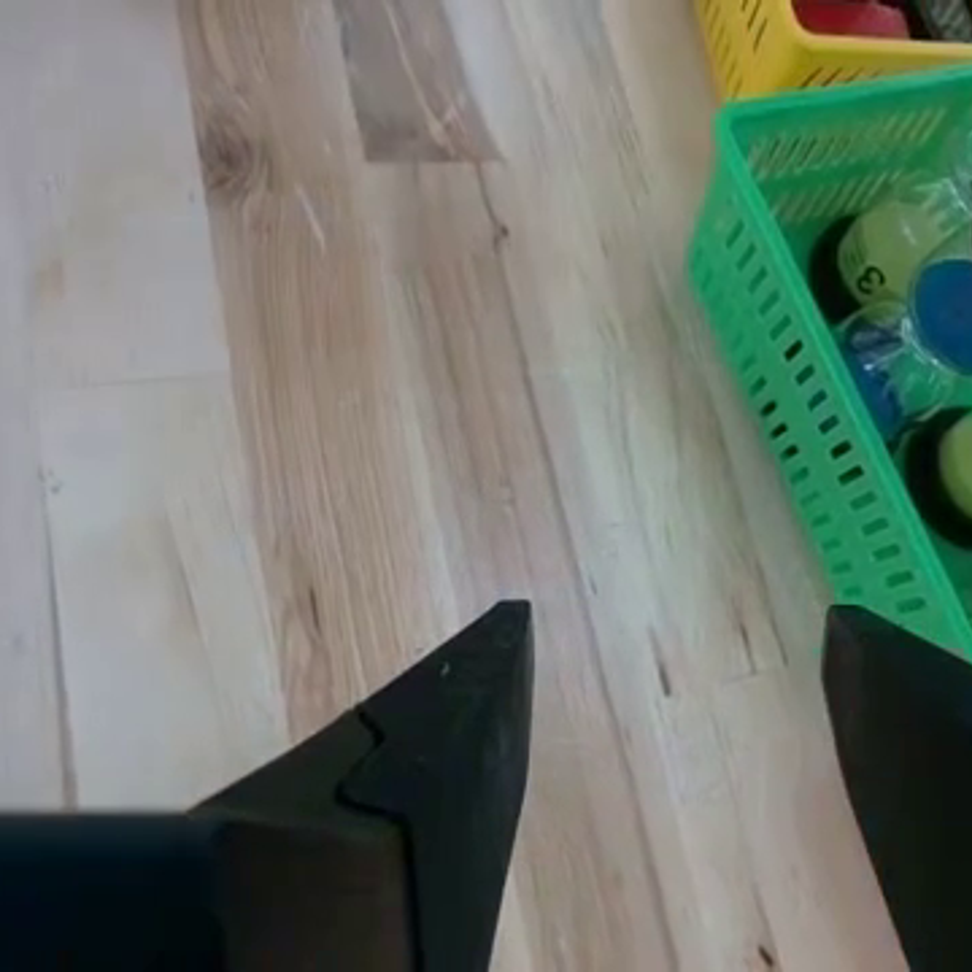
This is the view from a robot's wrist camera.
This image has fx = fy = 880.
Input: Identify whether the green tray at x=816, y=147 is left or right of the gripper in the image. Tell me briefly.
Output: Right for the green tray.
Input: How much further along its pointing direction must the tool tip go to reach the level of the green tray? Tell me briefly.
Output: Roughly 168 mm ahead of the tips.
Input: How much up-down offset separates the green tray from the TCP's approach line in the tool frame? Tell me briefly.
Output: Offset is 59 mm up.
